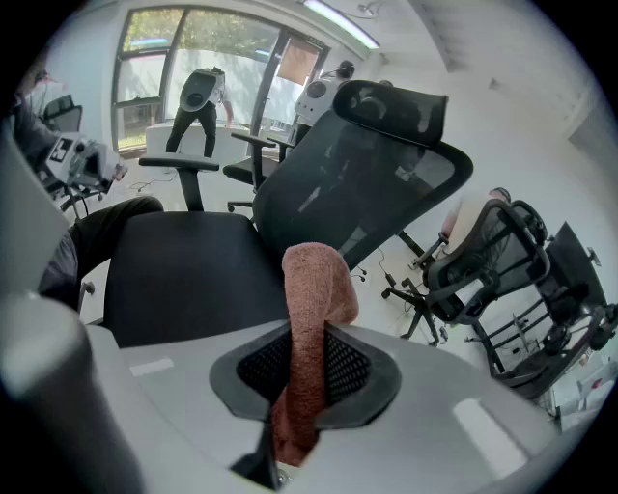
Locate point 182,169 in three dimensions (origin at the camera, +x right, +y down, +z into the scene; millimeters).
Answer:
(-378, -238, 325)

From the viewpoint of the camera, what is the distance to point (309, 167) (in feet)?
1.359

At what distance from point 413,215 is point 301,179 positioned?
0.318m

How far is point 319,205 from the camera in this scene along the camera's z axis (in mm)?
377

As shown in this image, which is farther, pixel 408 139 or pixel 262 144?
pixel 262 144

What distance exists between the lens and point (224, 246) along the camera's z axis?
0.393 m

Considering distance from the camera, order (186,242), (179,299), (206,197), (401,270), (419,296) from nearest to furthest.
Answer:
1. (179,299)
2. (186,242)
3. (419,296)
4. (206,197)
5. (401,270)

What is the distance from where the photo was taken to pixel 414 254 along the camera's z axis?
2010mm

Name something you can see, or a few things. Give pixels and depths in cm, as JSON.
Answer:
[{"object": "cloth", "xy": [314, 289], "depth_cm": 9.7}]

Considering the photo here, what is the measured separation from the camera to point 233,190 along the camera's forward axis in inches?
57.30

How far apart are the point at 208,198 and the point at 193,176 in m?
1.102

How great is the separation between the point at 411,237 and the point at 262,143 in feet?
7.834

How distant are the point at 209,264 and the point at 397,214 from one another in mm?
457

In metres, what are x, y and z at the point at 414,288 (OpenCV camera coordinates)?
(0.984, 0.379, 1.165)

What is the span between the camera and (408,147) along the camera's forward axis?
0.280 m

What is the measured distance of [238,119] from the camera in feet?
6.524

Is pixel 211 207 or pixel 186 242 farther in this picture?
pixel 211 207

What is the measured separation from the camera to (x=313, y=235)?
0.377m
